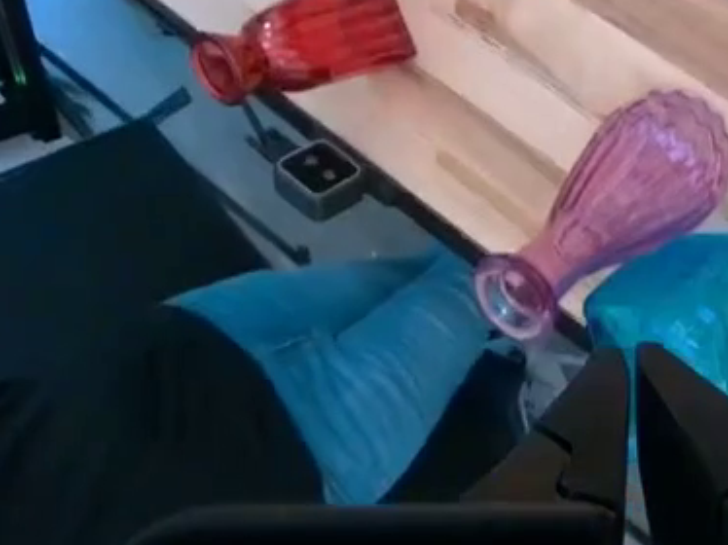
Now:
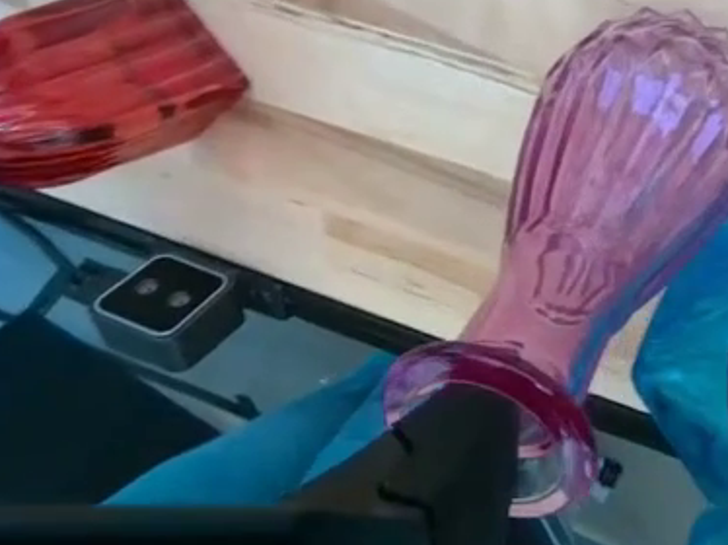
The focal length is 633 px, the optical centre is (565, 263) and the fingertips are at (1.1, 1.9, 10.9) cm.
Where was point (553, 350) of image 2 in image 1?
[555, 273]
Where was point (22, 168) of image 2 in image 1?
[279, 82]
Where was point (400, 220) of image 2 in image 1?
[486, 169]
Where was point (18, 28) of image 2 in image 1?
out of view
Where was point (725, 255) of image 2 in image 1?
[669, 254]
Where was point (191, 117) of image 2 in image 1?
[375, 68]
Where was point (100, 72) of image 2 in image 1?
[336, 36]
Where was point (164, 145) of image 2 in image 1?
[351, 76]
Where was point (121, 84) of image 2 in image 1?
[345, 45]
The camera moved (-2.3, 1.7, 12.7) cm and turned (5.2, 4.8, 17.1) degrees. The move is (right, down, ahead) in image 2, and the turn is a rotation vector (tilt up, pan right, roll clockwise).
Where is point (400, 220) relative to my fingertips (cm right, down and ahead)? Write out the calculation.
Same point in image 1: (486, 169)
Lens distortion: small
Corrected for the turn = (486, 169) rotated by (-5.2, -4.8, -17.1) degrees = (417, 261)
Disparity in y = 261 - 220 = 41 px
Pixels from centre = 261 - 263 = -2 px
Depth = (focal length * move down - pixels from centre * move ahead) / disparity = (633 * 1.7 - (-2) * 12.7) / 41 = (1076.1 - (-25.4)) / 41 = 1101.5 / 41 = 26.9 cm
Right of the camera = (x - centre x) * depth / focal length = (400 - 565) * 26.9 / 633 = -7.0 cm
Down from the camera = (y - centre y) * depth / focal length = (220 - 263) * 26.9 / 633 = -1.8 cm
From the fingertips = (right, down, depth) - fingertips = (-7.0, -1.8, 26.9) - (1.1, 1.9, 10.9) = (-8.1, -3.7, 16.0) cm
Between the fingers? no
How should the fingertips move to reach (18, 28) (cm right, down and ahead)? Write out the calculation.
Same point in image 1: out of view, so can't triangulate
Estimated depth: about 19.7 cm
Right of the camera: about -17.3 cm
Down from the camera: about -7.4 cm
From the fingertips = (right, down, depth) - fingertips = (-17.3, -7.4, 19.7) - (1.1, 1.9, 10.9) = (-18.4, -9.3, 8.8) cm
Between the fingers? no
